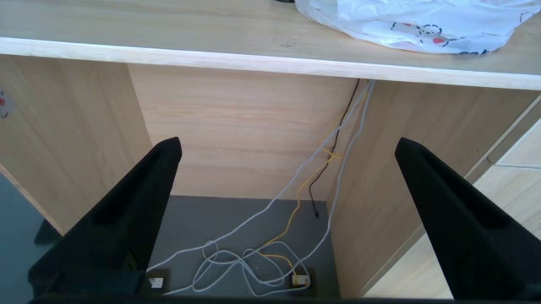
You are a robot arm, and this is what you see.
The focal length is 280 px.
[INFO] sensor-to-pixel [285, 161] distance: 112.1 cm
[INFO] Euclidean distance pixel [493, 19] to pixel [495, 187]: 27.9 cm
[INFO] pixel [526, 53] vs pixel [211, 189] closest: pixel [526, 53]
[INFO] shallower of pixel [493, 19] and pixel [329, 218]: pixel [493, 19]
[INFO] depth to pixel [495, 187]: 47.5 cm
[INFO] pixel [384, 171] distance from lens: 76.4 cm
